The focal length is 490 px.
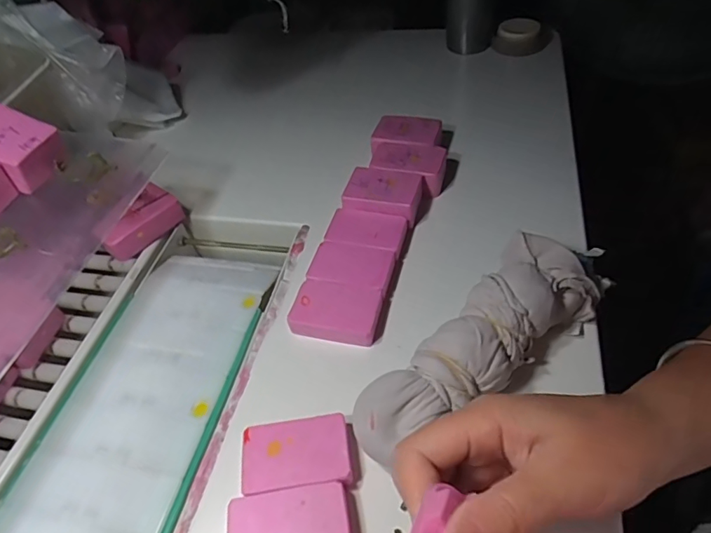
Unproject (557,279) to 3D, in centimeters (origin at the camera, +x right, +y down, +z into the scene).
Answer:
(14.5, 0.9, 35.2)

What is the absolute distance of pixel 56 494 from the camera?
1.046 ft

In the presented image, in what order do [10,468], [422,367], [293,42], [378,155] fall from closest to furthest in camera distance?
[422,367]
[10,468]
[378,155]
[293,42]

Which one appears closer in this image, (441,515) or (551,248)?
(441,515)

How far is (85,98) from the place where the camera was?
20.48 inches

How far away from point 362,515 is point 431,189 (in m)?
0.299

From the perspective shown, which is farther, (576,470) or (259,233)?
(259,233)

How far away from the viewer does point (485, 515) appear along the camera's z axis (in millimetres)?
189

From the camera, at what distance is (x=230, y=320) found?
0.401 meters

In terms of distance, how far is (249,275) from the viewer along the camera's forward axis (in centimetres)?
44.0

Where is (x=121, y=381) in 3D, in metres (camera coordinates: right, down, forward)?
(-0.177, 0.087, 0.371)

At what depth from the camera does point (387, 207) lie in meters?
0.448

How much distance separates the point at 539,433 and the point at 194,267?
1.127 feet

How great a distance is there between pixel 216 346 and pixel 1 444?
16.6cm

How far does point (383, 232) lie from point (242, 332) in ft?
0.488

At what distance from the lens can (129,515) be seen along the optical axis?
30.6 centimetres

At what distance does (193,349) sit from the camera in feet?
1.264

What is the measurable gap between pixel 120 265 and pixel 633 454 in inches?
17.22

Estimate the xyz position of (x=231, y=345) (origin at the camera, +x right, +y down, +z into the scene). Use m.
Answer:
(-0.098, 0.062, 0.385)

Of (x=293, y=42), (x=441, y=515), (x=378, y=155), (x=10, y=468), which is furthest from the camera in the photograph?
(x=293, y=42)

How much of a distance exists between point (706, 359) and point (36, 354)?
0.472 m

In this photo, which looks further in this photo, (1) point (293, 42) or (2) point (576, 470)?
(1) point (293, 42)

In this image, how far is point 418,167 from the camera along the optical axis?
18.64 inches
